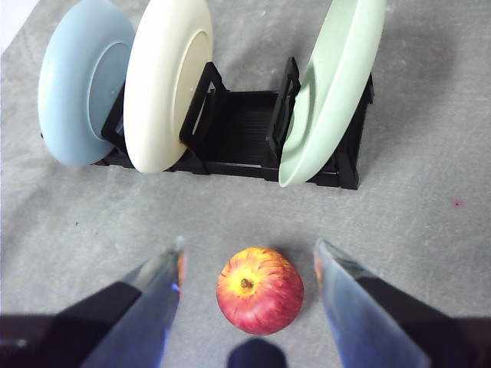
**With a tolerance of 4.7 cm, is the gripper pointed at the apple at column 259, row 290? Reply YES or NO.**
NO.

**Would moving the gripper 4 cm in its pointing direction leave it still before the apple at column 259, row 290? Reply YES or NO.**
YES.

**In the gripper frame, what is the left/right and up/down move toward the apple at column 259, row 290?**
0.7 cm to the right, then 10.7 cm down.

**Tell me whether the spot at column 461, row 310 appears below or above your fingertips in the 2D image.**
Below.

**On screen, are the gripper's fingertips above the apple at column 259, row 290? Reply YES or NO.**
YES.

